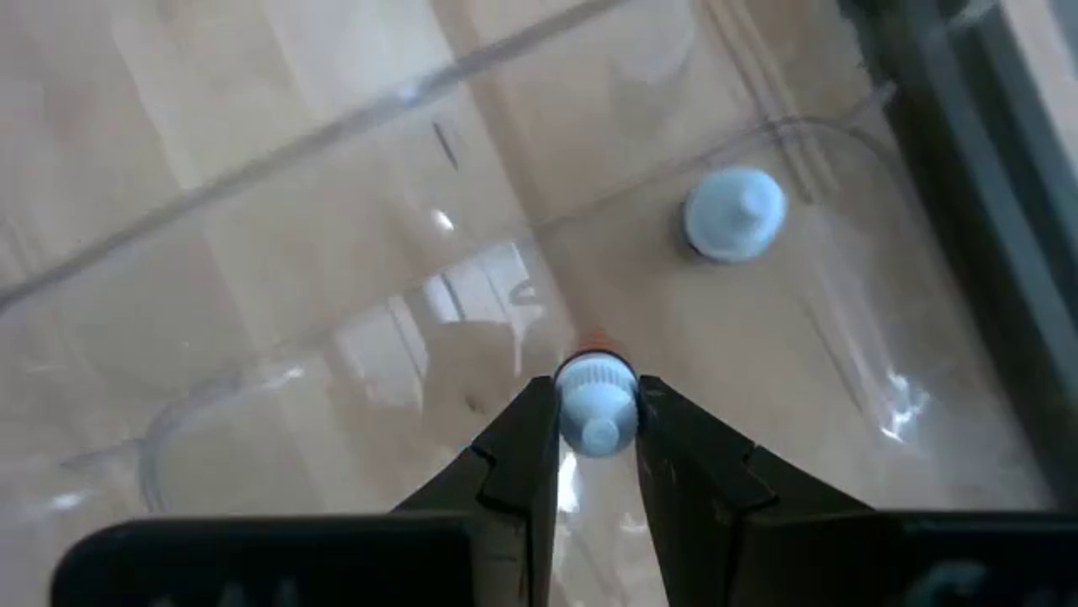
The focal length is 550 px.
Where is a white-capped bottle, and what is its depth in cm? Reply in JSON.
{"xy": [593, 405], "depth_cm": 9.5}
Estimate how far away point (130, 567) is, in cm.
3.6
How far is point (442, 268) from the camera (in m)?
0.150
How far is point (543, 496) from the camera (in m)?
0.075
